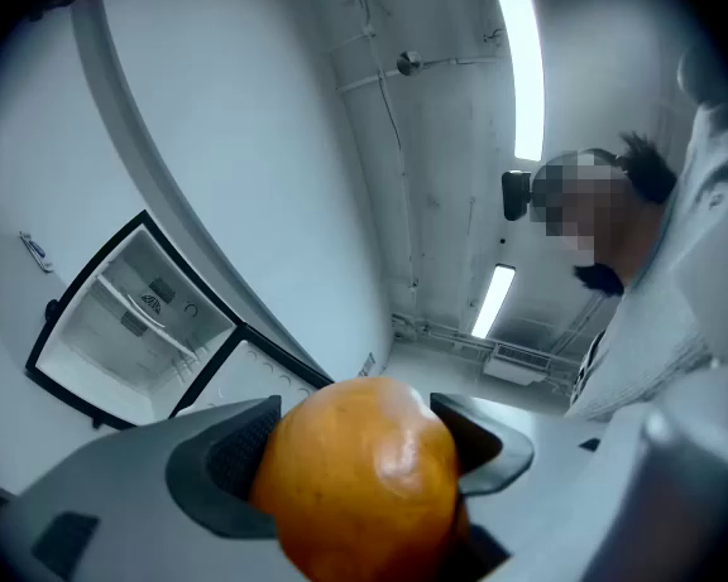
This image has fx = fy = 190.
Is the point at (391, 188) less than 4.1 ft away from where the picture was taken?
No
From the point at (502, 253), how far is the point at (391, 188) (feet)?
5 ft
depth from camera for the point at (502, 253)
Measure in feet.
7 ft
